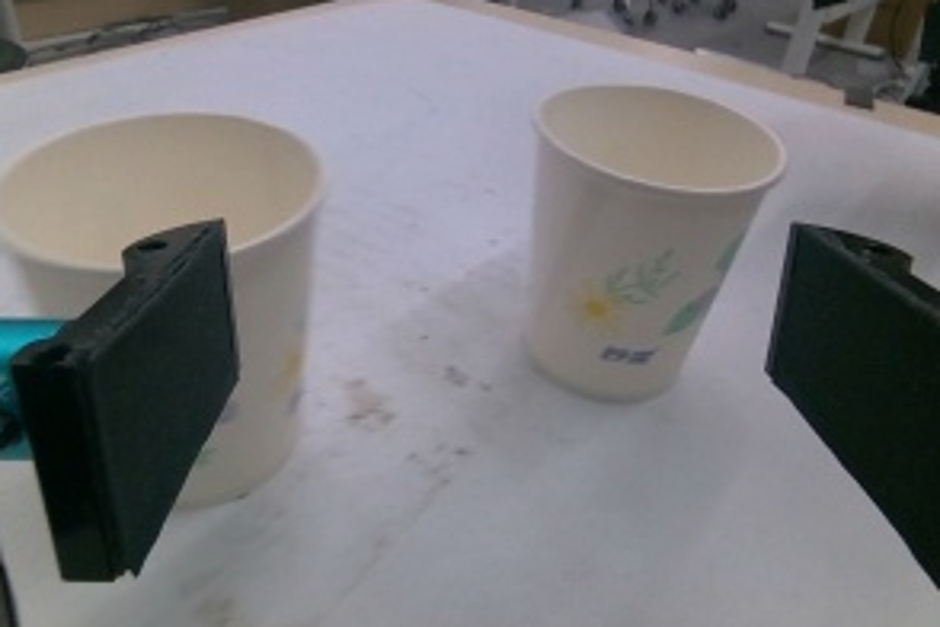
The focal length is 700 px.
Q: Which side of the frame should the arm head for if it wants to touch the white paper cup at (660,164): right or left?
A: Right
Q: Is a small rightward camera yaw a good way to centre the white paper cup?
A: Yes
